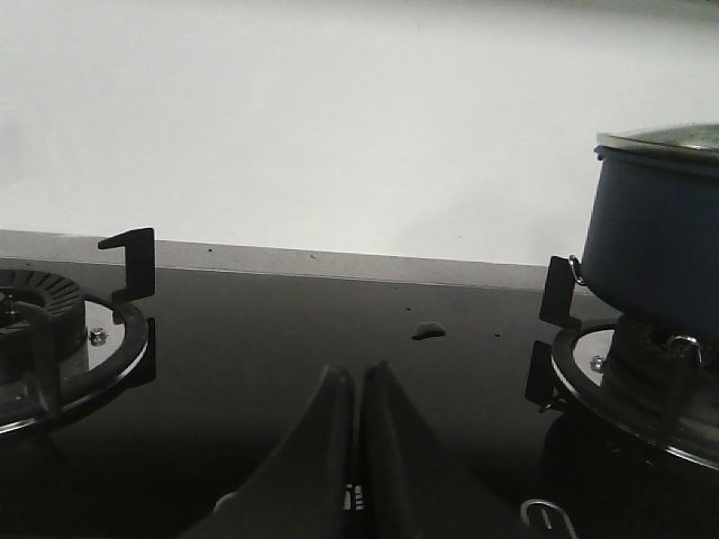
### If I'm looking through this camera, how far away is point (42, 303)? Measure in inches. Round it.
around 13 inches

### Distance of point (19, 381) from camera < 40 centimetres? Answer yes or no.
yes

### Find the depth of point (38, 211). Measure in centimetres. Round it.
around 55 centimetres

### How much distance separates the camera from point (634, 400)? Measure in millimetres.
around 314 millimetres

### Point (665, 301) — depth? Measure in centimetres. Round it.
around 28 centimetres

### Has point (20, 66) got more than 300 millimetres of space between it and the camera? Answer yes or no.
yes

